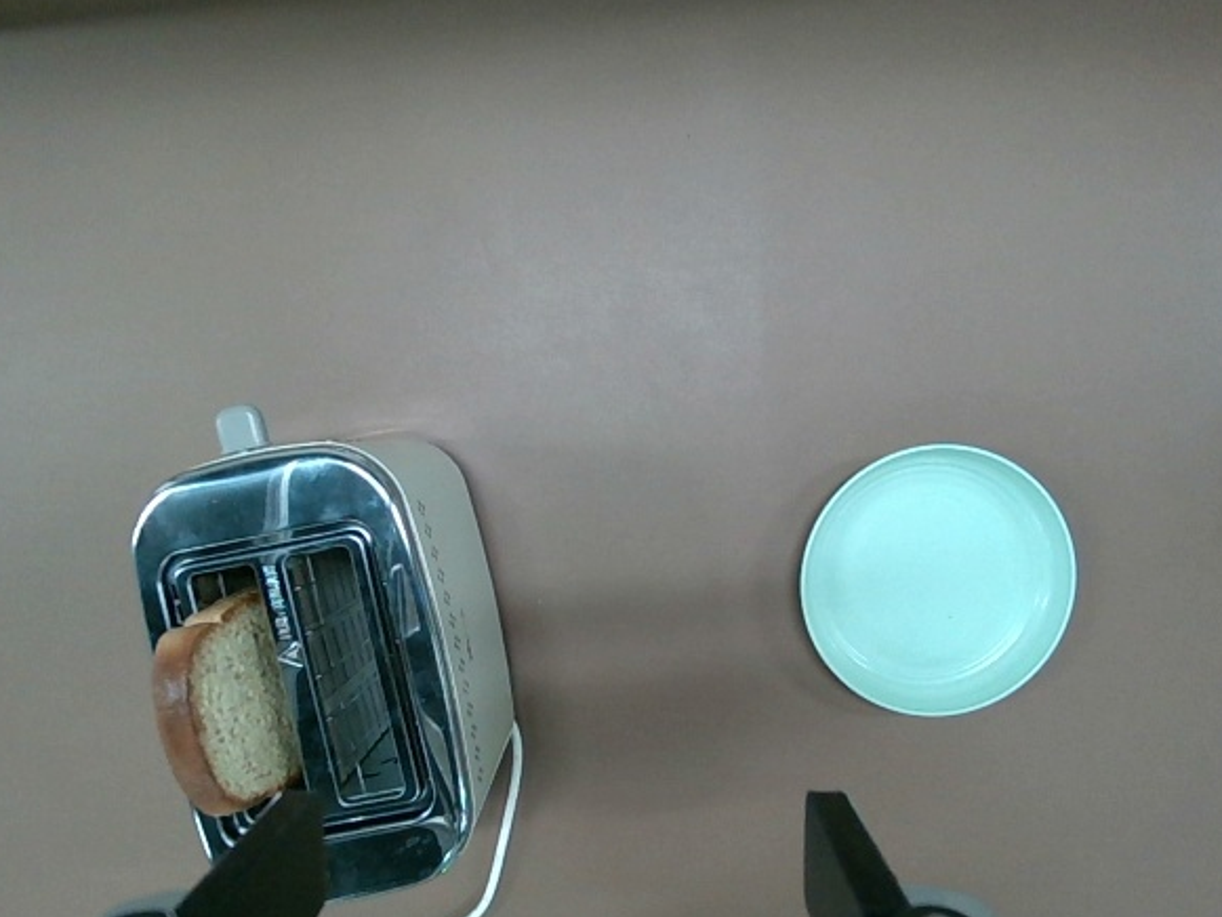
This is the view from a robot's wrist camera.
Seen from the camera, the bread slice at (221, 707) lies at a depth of 16.0 in.
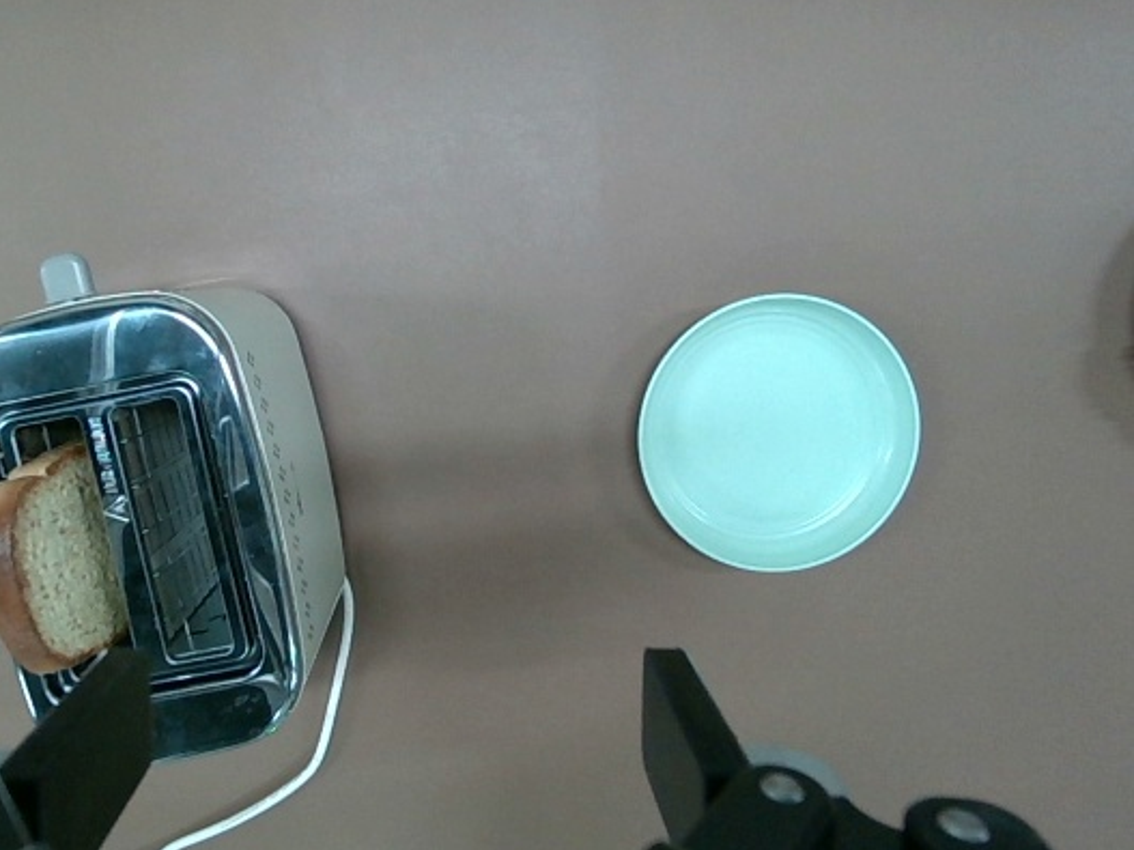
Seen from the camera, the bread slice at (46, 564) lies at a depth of 16.0 in.
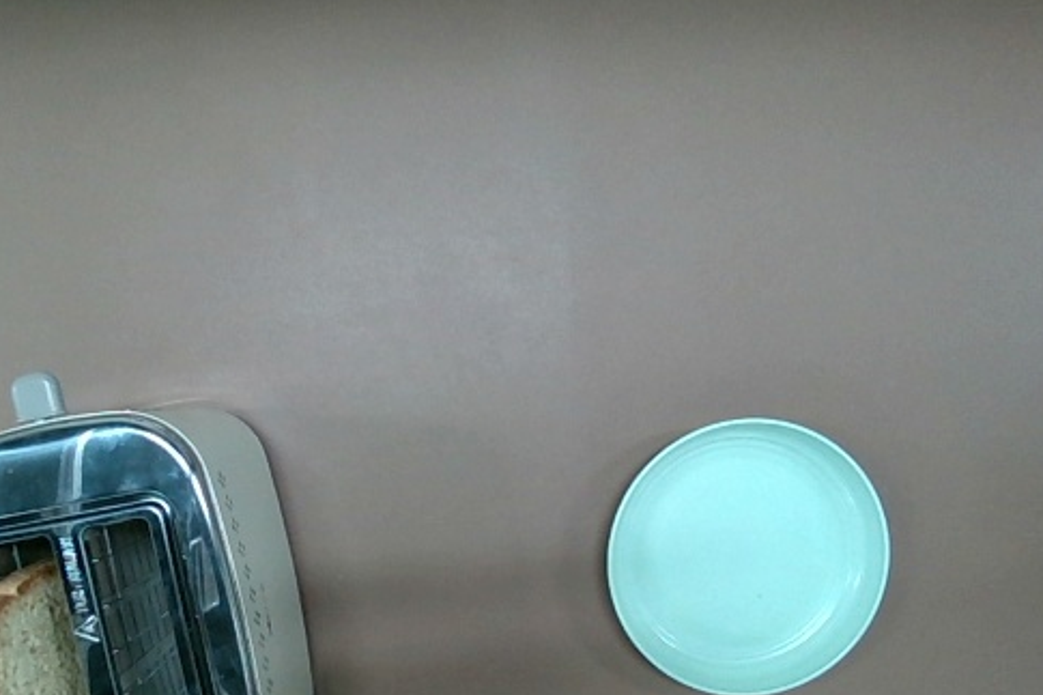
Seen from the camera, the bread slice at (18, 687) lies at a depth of 16.0 in.
